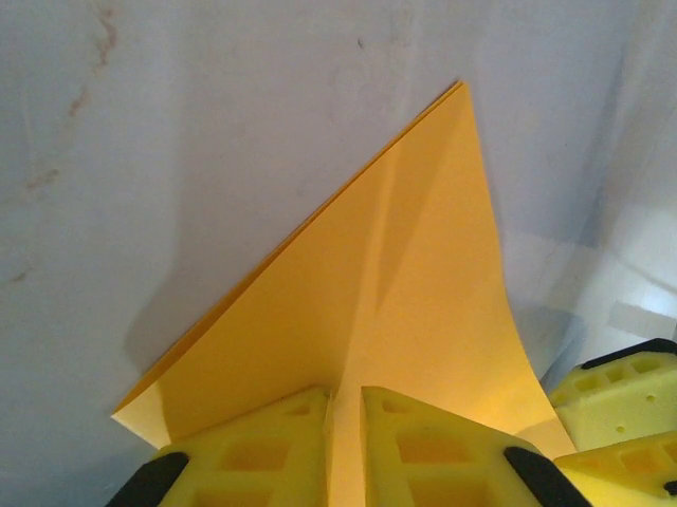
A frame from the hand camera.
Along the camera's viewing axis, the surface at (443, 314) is 11.9 centimeters out.
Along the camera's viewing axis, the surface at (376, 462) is 6.1 centimeters out.
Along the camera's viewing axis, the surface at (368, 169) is 8.6 centimeters out.
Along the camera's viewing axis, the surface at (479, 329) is 13.8 centimeters out.
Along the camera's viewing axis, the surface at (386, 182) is 9.0 centimeters out.
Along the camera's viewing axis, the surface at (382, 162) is 8.8 centimeters out.
